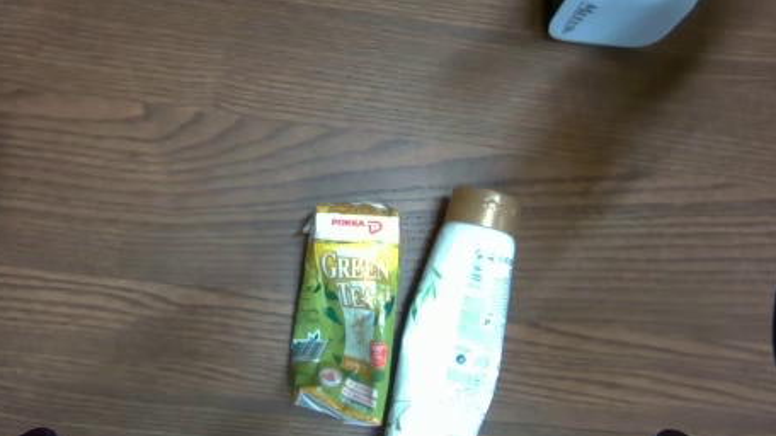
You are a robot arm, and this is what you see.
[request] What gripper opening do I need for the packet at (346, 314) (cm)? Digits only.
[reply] 6.5
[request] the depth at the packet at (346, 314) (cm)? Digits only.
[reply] 34.0
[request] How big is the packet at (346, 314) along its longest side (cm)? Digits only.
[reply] 13.2
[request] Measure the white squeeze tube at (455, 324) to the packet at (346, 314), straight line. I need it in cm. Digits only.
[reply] 7.0
